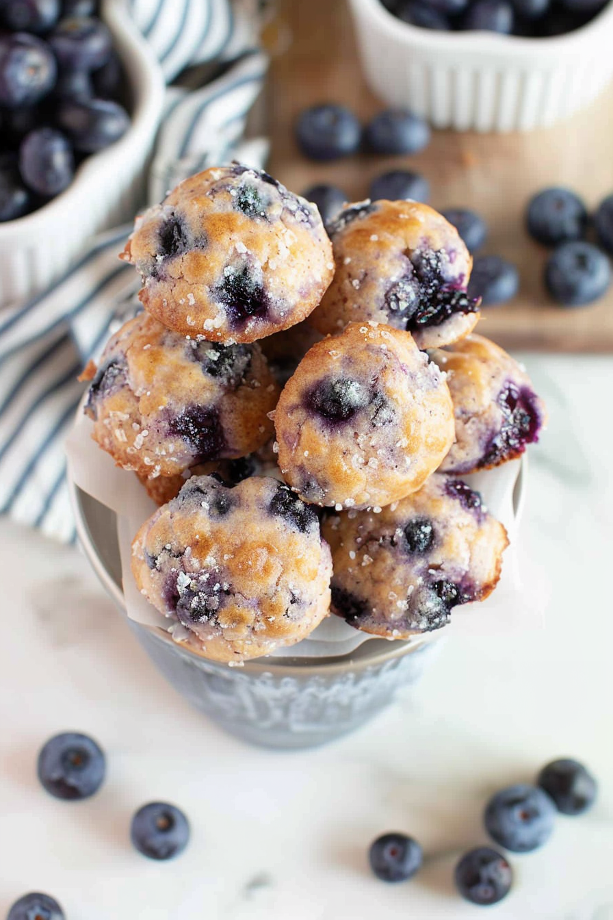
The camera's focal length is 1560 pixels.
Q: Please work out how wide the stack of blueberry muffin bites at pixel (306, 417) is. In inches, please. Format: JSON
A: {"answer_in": 4}
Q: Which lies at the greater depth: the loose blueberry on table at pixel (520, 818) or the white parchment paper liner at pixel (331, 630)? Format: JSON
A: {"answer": "loose blueberry on table"}
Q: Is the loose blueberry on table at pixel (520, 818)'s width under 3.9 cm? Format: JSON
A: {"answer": true}
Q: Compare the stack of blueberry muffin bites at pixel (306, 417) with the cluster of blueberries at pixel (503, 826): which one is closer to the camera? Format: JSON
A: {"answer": "stack of blueberry muffin bites"}
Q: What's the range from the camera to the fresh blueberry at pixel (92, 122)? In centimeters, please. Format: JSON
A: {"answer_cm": 44}
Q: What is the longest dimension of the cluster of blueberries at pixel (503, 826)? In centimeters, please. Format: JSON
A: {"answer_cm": 6}
